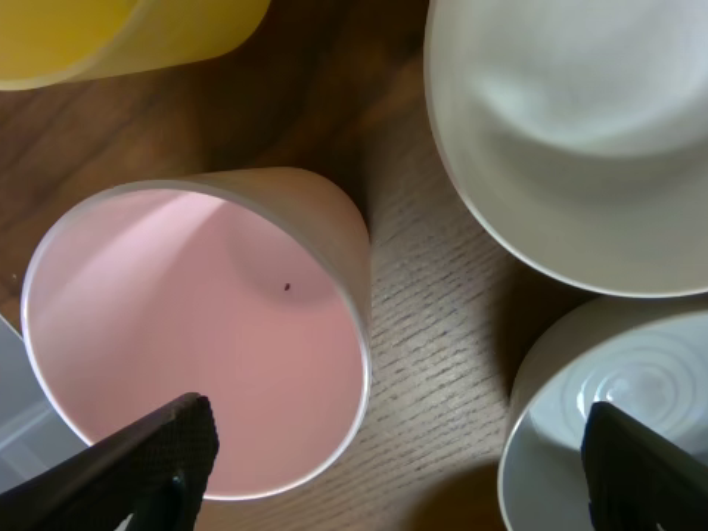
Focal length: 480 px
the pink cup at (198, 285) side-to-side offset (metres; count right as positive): -0.067
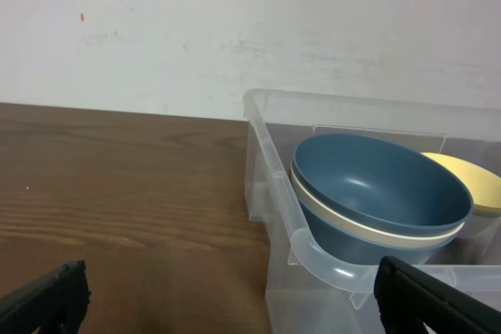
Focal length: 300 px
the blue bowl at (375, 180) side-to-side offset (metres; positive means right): 0.177
